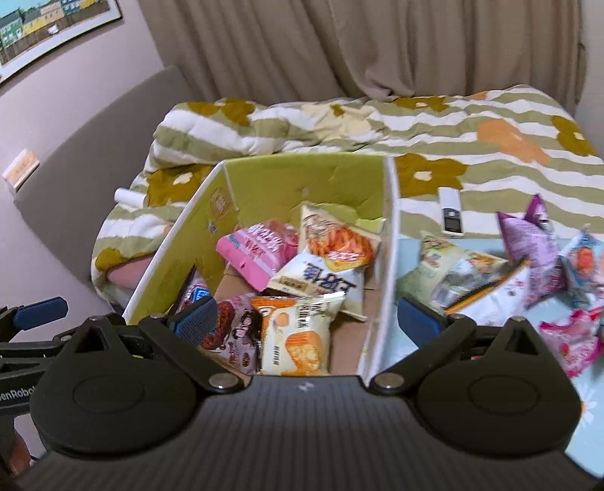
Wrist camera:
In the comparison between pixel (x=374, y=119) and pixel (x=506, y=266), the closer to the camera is pixel (x=506, y=266).
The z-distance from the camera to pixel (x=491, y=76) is 970 millimetres.
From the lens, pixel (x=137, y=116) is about 1036 millimetres away.
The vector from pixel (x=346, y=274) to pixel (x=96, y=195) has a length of 1049 millimetres.
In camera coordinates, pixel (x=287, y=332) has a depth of 271 millimetres.
